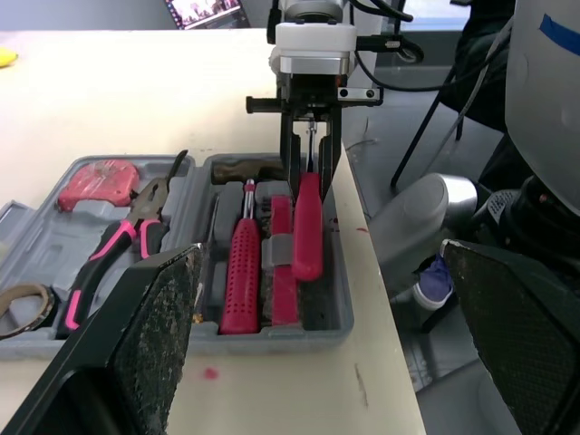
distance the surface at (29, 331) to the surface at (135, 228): 9.2 centimeters.
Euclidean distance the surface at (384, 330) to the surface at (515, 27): 22.0 centimeters.
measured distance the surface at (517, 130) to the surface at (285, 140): 17.0 centimeters.
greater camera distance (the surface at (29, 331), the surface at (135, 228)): The surface at (135, 228).
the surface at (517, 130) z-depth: 25.9 centimeters.
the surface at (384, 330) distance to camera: 23.5 centimeters.
